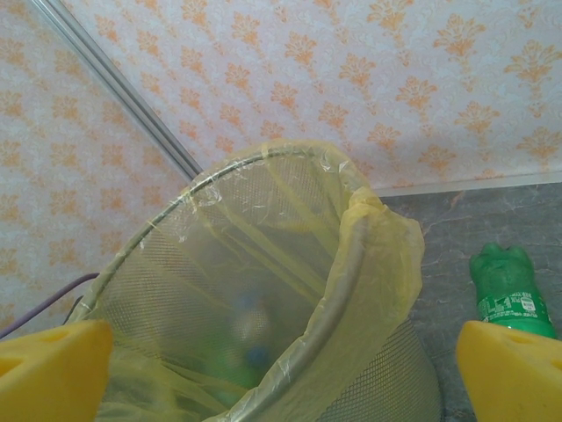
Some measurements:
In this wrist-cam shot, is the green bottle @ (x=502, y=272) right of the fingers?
yes

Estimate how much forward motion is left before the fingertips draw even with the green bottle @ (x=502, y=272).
The approach depth from the fingertips to the green bottle @ (x=502, y=272) is about 23.0 cm.

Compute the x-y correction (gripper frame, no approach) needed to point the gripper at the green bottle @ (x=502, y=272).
Aligning the claw with the green bottle @ (x=502, y=272) in the gripper's own frame takes 23.4 cm right and 15.0 cm down.

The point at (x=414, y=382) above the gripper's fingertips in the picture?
No.

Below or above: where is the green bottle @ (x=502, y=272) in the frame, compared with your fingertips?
The green bottle @ (x=502, y=272) appears above the fingertips in the frame.

